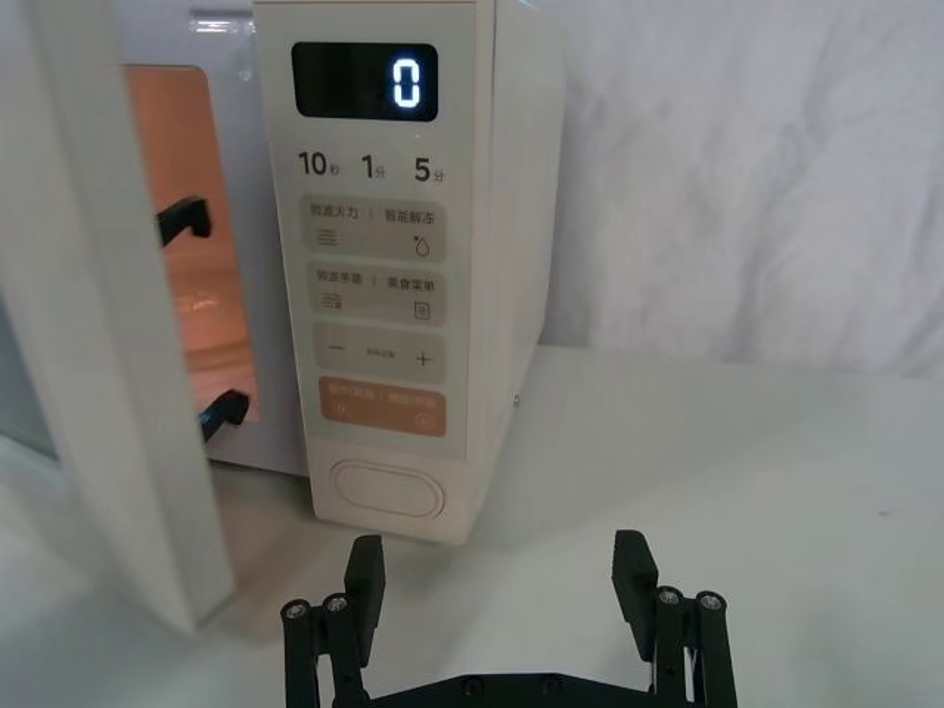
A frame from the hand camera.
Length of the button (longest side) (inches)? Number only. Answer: 2.2
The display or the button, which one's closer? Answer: display
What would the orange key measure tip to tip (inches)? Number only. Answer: 2.3
